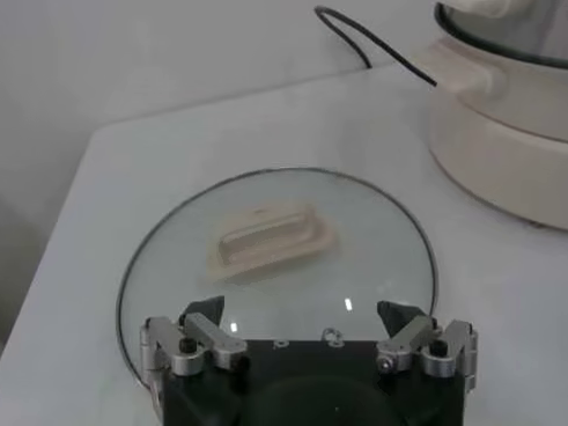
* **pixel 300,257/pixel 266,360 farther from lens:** pixel 300,257
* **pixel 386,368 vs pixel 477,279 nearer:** pixel 386,368
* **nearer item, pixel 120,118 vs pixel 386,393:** pixel 386,393
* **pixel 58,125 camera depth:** 596 mm
